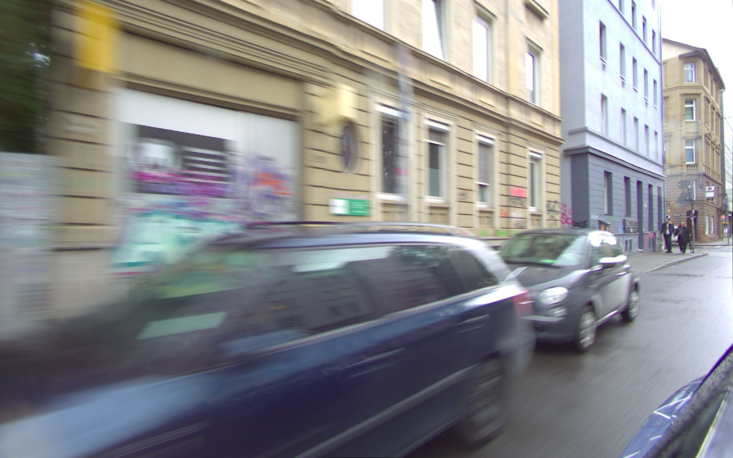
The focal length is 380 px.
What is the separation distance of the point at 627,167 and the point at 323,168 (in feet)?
60.2

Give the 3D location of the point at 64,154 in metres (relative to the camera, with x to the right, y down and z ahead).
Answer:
(-3.49, -0.80, 4.45)

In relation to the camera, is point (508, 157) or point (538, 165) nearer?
point (508, 157)

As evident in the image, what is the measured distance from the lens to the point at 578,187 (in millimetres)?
16000

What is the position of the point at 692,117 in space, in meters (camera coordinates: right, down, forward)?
(31.92, -9.98, 36.60)

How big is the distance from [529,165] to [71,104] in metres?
11.8

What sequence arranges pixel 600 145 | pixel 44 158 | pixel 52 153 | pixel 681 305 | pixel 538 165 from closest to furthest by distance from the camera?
pixel 44 158 < pixel 52 153 < pixel 681 305 < pixel 538 165 < pixel 600 145

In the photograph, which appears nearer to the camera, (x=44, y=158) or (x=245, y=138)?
(x=44, y=158)

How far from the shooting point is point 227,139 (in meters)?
5.92

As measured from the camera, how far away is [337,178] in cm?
709

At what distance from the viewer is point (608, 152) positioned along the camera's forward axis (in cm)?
1683

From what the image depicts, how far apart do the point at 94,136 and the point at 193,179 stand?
1.33 meters

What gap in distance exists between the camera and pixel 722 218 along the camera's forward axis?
138ft

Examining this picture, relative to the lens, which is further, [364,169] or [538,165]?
[538,165]

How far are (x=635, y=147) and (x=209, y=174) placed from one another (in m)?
22.2

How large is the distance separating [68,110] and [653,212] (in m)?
27.9

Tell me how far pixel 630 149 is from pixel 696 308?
614 inches

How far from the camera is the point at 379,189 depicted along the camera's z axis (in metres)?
7.83

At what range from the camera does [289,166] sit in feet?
21.8

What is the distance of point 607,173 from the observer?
17.6m

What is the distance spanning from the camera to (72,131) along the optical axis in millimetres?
4486

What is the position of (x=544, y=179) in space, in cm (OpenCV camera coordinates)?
(627, -148, 1297)

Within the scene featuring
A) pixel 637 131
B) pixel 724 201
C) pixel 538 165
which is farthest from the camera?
pixel 724 201
